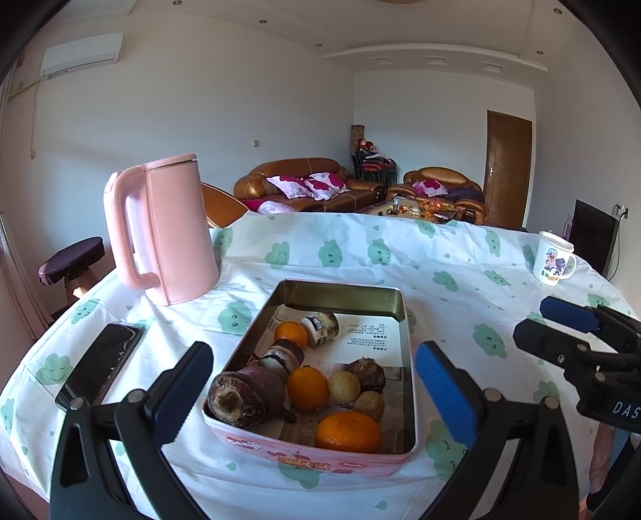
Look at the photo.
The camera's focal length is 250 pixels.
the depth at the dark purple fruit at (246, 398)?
Its depth is about 13.1 cm.
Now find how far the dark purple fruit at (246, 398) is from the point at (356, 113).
roughly 520.0 cm
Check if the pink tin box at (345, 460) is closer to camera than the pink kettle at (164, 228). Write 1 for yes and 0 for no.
1
